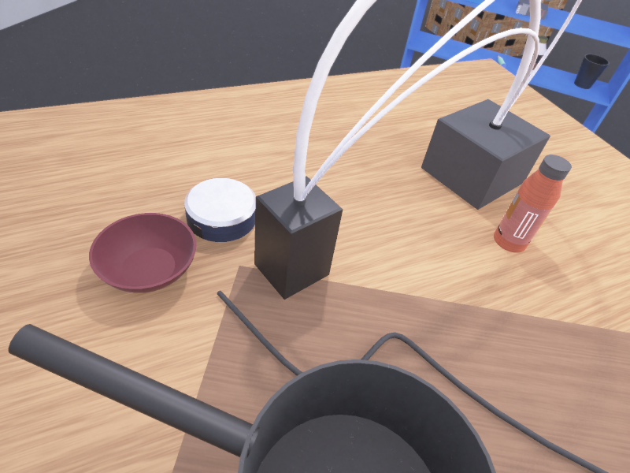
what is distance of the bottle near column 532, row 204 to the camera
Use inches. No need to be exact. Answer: 21 in.
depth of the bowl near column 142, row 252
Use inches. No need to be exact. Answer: 20 in.
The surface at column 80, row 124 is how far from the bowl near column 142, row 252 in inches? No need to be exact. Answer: 11 in.
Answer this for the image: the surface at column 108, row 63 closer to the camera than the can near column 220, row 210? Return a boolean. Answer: False
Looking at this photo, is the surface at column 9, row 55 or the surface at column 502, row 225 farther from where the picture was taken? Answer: The surface at column 9, row 55.
